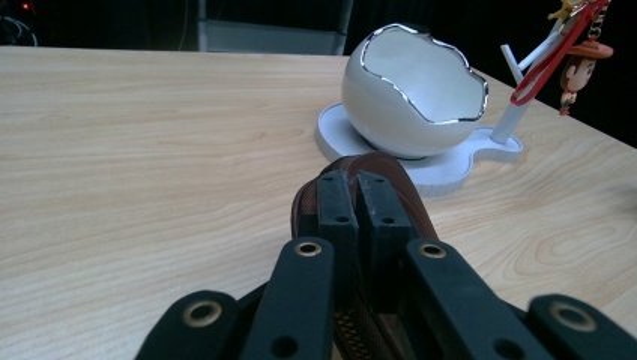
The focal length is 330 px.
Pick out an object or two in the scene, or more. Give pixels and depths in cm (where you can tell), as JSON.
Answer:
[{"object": "small figure keychain", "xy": [583, 60], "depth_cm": 31.3}, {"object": "pouch", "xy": [415, 206]}]

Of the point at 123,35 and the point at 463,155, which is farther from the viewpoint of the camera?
the point at 123,35

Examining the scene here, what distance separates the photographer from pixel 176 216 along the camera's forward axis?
225mm

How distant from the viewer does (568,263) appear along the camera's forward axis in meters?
0.26

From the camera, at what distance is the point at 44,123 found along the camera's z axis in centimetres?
27.6

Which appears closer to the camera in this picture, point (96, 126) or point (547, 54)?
point (96, 126)

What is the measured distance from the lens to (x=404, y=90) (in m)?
0.35

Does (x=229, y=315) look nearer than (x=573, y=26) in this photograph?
Yes

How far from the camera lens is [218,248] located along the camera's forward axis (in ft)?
0.69

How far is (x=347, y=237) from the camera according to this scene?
0.08 metres

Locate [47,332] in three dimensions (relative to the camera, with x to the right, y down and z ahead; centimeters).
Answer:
(-12.9, 7.3, 15.5)

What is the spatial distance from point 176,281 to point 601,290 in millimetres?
303

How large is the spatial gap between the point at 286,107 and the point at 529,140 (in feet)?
1.12

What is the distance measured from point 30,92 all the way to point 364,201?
373 millimetres

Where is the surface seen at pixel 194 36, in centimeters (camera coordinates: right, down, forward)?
(-61.1, -71.4, 161.5)

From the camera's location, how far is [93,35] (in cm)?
144.3

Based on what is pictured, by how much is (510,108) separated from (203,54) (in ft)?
1.36

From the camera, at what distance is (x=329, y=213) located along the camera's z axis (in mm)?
84
